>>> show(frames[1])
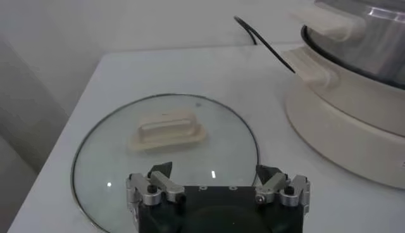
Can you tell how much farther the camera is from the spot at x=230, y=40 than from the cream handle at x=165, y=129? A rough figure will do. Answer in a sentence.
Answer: The gap is 13 in.
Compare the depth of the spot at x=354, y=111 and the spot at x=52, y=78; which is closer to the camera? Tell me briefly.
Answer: Going with the spot at x=354, y=111.
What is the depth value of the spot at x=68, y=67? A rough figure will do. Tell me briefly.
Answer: Roughly 23 in from the viewpoint.
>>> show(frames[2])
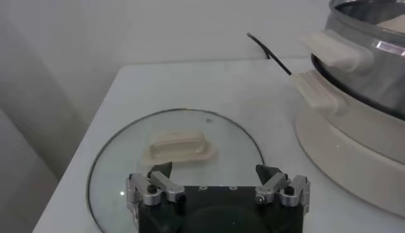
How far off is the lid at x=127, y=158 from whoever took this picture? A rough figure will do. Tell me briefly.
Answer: Depth: 14 in.
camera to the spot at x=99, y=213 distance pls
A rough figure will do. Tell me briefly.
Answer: Estimated at 11 in.
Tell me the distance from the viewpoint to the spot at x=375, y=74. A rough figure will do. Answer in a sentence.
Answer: It's 8 in away.
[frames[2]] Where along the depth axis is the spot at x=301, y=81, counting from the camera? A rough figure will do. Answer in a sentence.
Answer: It's about 12 in away.
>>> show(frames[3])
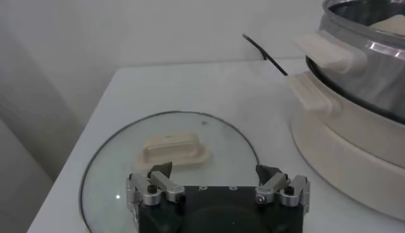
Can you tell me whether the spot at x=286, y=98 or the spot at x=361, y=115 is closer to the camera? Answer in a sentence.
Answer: Pretty sure it's the spot at x=361, y=115.
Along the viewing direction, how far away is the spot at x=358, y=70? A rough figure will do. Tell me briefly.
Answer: Around 8 in.
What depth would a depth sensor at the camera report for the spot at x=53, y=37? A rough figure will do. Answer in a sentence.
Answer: The camera is 22 in from the spot at x=53, y=37.
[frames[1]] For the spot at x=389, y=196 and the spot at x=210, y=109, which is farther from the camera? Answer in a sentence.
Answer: It would be the spot at x=210, y=109.
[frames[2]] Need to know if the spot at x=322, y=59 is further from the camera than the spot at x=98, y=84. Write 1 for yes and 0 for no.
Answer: 0
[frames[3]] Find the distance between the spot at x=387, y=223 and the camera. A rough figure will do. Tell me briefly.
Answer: Somewhere near 11 in.
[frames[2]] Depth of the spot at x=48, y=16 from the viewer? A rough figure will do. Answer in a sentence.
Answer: I'd say 21 in.
